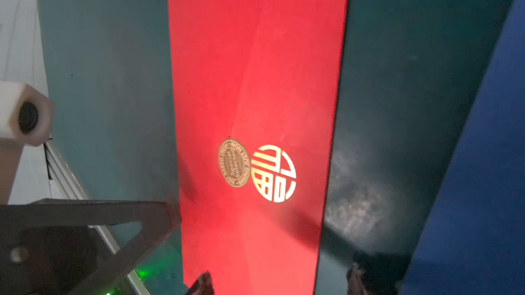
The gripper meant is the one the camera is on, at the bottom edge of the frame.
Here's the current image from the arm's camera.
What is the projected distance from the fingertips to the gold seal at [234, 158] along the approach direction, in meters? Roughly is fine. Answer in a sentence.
The forward distance from the fingertips along the gripper's axis to the gold seal at [234, 158] is 0.05 m.
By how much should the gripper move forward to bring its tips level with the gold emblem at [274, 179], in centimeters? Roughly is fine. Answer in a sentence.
The forward offset of the gold emblem at [274, 179] from the gripper's fingertips along the tool axis is 3 cm.
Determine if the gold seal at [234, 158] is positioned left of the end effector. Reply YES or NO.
YES
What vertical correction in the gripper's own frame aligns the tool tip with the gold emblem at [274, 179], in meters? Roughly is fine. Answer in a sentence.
The up/down offset of the gold emblem at [274, 179] from the tool axis, in the tool frame, is 0.03 m up.
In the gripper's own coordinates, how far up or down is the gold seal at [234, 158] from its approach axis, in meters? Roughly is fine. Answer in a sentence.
The up/down offset of the gold seal at [234, 158] from the tool axis, in the gripper's frame, is 0.03 m up.
